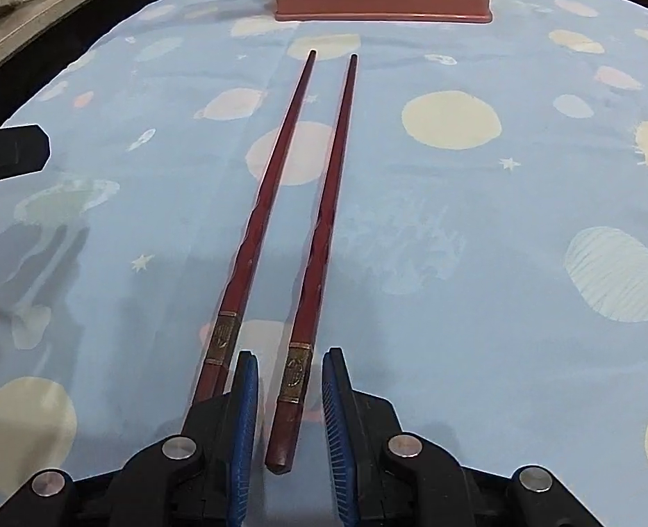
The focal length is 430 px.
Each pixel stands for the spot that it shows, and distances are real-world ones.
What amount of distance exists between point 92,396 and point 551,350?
0.515 ft

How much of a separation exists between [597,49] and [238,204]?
300 millimetres

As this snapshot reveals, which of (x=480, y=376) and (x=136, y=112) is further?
(x=136, y=112)

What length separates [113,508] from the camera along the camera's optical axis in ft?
0.185

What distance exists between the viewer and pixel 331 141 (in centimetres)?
20.1

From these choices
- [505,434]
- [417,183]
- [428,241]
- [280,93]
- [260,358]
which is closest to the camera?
[505,434]

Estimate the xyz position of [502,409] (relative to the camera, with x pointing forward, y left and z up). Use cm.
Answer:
(11.6, -5.4, -4.3)

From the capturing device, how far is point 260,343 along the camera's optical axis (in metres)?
0.139

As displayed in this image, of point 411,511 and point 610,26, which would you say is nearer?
point 411,511

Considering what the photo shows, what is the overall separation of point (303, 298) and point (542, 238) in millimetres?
96

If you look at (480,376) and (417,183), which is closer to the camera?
(480,376)

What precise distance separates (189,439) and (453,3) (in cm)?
34.4

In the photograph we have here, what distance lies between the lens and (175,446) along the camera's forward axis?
7.4cm

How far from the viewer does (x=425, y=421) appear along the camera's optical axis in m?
0.118

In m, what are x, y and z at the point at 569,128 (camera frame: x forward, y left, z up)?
(0.194, -0.131, 0.070)

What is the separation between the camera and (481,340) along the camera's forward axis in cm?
13.1

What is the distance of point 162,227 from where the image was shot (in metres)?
0.178

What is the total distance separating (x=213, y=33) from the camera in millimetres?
322

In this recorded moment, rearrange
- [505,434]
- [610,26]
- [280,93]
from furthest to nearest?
[610,26], [280,93], [505,434]

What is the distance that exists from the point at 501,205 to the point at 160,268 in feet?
0.463

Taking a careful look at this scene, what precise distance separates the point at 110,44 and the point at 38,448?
15.32 inches

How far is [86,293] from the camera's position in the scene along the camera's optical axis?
0.160 meters

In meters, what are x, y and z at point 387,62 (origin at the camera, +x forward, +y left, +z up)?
(0.247, -0.042, 0.125)
